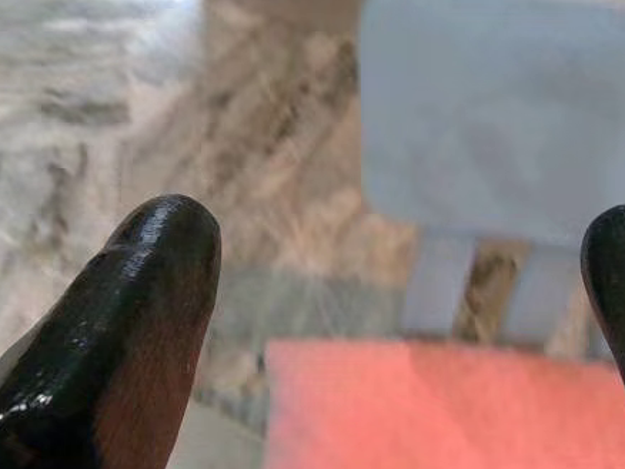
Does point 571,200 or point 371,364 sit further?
point 371,364

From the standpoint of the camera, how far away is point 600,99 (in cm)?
33.6

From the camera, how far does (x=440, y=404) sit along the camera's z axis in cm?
45.1

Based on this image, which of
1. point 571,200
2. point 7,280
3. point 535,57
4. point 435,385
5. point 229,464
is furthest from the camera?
point 7,280

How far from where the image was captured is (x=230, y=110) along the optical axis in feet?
3.787

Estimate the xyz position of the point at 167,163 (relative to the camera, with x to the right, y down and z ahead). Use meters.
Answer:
(-0.262, -0.132, 1.072)

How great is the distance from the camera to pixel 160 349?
0.078m

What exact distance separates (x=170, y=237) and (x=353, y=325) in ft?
2.708

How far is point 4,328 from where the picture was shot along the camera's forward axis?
899 millimetres

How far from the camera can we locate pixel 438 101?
1.175ft

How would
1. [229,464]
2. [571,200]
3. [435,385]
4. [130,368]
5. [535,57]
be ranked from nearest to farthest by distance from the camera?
[130,368] < [535,57] < [571,200] < [435,385] < [229,464]

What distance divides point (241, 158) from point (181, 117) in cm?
16.3

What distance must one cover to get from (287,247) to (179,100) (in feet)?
1.362

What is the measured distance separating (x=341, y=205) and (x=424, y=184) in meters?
0.619

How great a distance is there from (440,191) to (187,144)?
0.776 m

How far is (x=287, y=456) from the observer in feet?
1.466

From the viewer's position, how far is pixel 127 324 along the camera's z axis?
70mm

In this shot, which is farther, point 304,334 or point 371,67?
point 304,334

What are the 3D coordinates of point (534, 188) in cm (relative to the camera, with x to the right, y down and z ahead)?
(15.6, -3.2, 39.2)

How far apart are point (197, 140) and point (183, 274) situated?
1.055 m

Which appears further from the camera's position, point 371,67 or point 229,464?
point 229,464

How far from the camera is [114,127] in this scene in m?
1.121

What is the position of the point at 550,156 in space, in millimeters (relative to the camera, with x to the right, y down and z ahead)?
(159, -52, 371)
